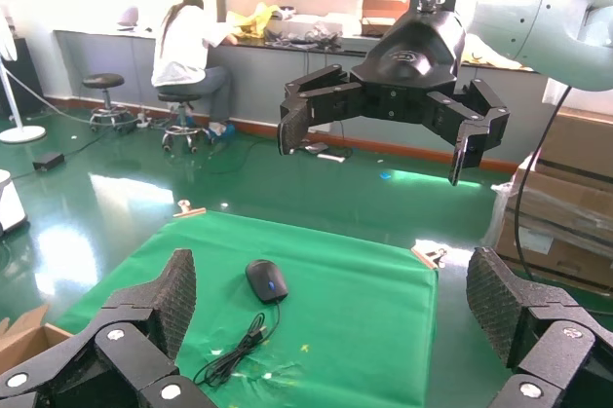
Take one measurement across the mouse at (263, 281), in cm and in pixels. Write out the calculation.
True size ≈ 5.4 cm
Endpoints: (252, 288), (281, 273)
Size in the image = √((281 − 252)² + (288 − 273)²) = 33 px
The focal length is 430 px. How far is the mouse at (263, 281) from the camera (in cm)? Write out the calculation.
Distance = focal length × true size ÷ size in the image = 430 × 5.4 ÷ 33 = 70.4 cm
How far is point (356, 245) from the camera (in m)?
0.846
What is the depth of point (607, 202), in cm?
156.7
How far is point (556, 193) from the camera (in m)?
1.654
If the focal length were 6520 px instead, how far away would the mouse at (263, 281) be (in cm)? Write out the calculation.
Distance = focal length × true size ÷ size in the image = 6520 × 5.4 ÷ 33 = 1066.9 cm
